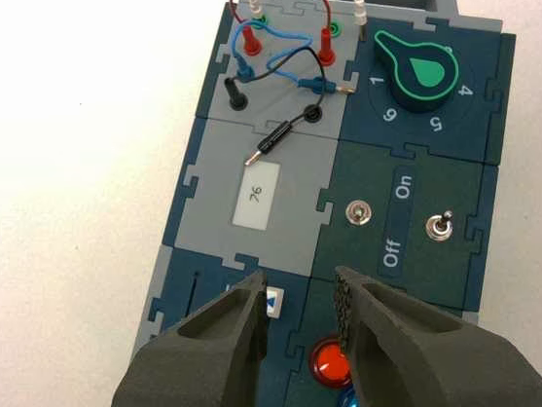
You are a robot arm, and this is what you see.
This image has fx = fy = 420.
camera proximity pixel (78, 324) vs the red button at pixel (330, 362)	the red button at pixel (330, 362)
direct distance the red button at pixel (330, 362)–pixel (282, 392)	3.7 centimetres
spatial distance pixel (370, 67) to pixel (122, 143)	24.4 centimetres
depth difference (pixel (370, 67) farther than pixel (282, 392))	4.4 centimetres
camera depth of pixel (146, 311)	29.0 centimetres
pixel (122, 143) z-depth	41.3 centimetres
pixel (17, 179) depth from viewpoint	42.2 centimetres
